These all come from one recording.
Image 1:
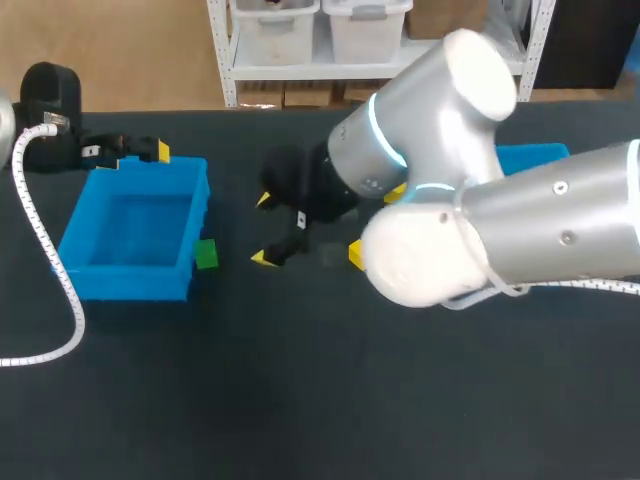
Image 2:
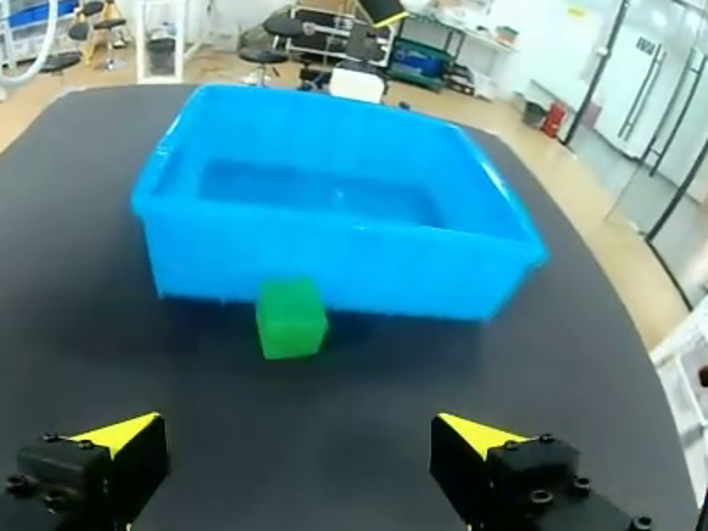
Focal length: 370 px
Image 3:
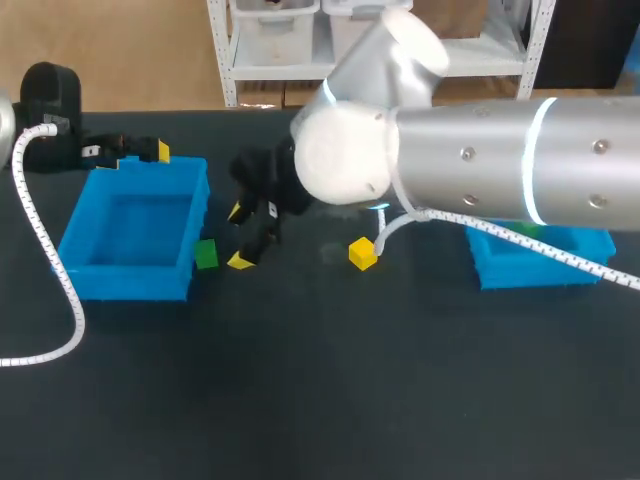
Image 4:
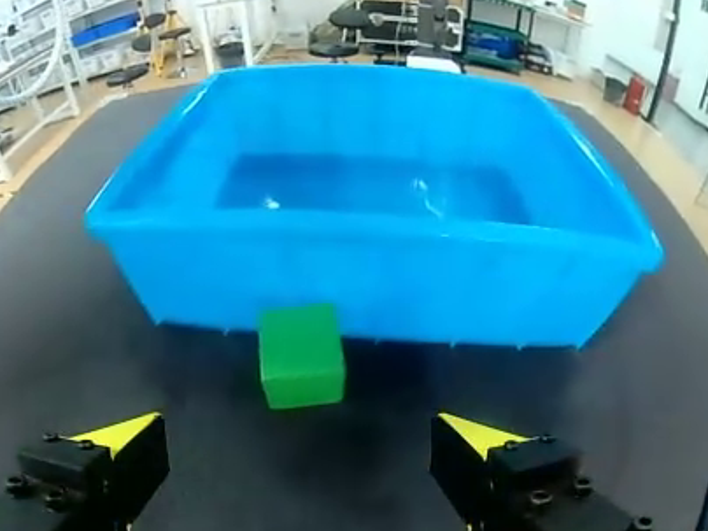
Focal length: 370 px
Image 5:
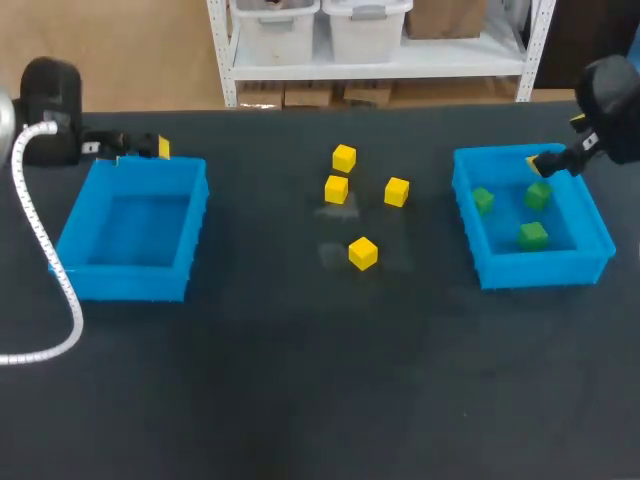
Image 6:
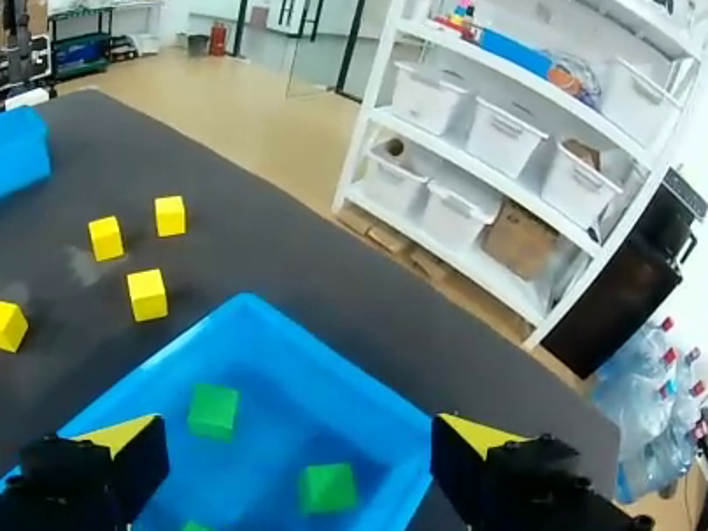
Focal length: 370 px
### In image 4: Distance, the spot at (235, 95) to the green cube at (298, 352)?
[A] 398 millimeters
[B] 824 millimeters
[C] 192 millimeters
[C]

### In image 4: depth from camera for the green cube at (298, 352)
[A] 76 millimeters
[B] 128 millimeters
[B]

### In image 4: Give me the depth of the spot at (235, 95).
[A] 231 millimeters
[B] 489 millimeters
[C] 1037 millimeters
[A]

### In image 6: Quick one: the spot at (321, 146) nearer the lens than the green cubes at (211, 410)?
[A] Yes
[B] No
[B]

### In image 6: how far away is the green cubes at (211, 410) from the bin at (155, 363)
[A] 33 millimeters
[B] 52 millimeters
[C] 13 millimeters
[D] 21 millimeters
[B]

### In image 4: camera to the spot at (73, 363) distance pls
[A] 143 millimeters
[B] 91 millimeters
[A]

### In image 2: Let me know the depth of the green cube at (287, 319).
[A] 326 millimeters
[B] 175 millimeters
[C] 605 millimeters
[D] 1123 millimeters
[B]

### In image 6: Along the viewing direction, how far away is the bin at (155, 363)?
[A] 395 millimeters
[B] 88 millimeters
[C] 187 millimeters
[C]

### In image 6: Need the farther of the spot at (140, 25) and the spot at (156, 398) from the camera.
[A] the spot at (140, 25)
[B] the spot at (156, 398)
[A]

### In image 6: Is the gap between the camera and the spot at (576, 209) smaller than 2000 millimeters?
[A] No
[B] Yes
[B]

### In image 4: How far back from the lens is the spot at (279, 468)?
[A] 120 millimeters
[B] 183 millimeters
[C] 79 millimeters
[A]

